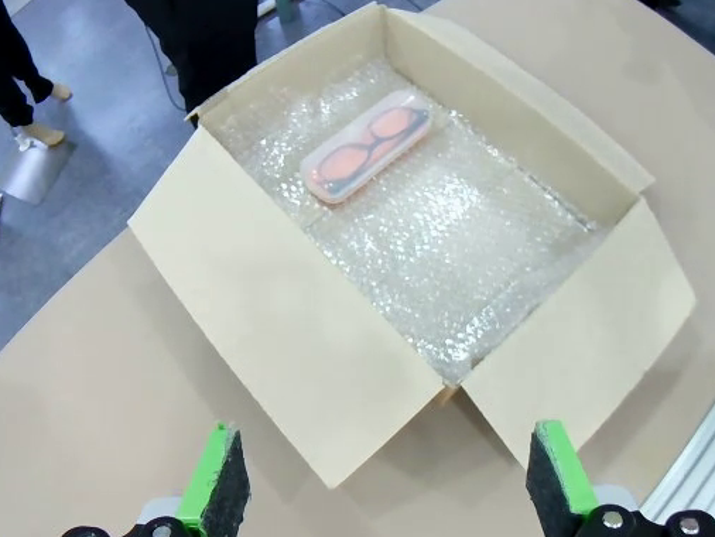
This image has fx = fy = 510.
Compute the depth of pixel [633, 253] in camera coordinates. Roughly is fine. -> 0.40m
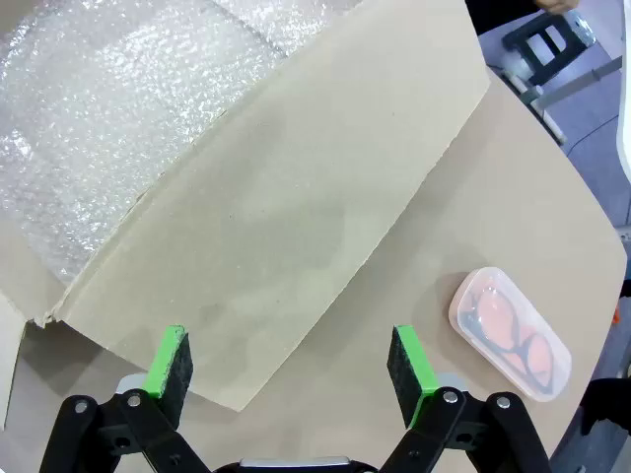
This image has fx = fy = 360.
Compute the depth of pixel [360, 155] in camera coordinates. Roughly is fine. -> 0.20m
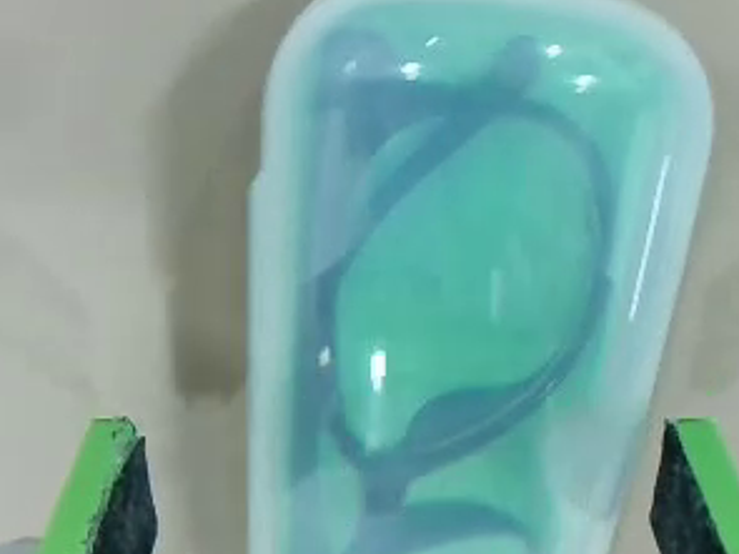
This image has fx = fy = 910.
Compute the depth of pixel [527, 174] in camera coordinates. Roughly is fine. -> 0.13m
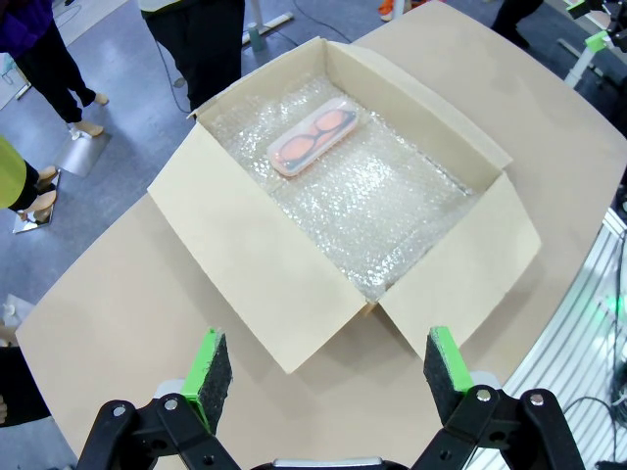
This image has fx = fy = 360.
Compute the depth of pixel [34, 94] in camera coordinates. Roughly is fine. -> 2.00m
